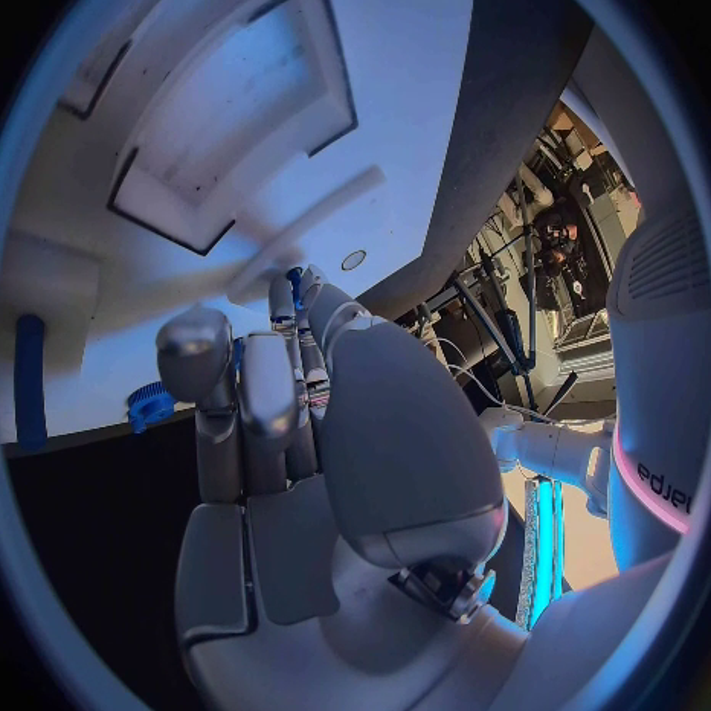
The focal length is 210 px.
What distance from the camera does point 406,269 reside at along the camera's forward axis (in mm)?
277

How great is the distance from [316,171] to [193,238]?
0.058 metres

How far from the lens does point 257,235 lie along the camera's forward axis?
92mm

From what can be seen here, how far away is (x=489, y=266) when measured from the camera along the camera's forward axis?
0.579 meters

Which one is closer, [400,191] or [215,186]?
[215,186]

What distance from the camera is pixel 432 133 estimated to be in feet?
0.279

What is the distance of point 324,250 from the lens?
5.04 inches

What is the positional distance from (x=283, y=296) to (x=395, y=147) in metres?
0.094

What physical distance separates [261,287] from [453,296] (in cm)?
148.5

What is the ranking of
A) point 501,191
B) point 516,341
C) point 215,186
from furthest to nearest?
point 516,341
point 501,191
point 215,186

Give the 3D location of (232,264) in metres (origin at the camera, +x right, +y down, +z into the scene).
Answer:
(-0.069, -0.041, 0.099)

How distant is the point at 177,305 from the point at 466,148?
210mm

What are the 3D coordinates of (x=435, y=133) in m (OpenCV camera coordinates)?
(0.046, -0.101, 0.085)

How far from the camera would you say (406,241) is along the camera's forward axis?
19.4 cm

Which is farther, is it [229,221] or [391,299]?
[391,299]

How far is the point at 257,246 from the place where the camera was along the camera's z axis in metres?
0.099

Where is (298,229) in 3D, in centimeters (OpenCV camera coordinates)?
(-3.1, -5.5, 10.1)

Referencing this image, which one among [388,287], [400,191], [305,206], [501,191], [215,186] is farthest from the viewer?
[388,287]

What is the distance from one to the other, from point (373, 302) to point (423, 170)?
0.725ft

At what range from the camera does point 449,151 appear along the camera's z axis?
10.5 cm

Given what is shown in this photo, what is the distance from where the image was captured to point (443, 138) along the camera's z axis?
9.0 centimetres

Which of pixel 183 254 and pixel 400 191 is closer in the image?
pixel 183 254

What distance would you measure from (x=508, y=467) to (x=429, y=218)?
1.483 ft
